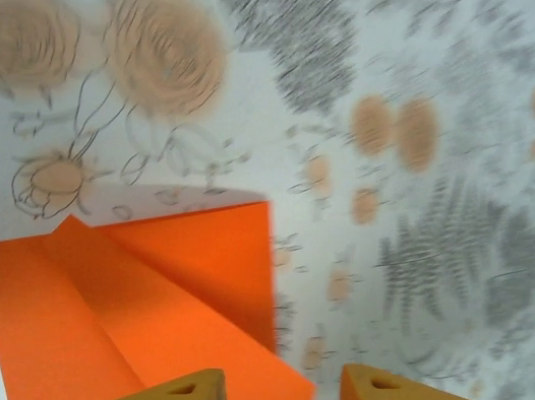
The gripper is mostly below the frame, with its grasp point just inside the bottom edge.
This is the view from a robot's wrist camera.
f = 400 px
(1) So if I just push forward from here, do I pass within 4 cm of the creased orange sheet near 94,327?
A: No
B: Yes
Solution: A
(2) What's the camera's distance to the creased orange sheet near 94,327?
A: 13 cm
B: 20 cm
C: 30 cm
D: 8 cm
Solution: A
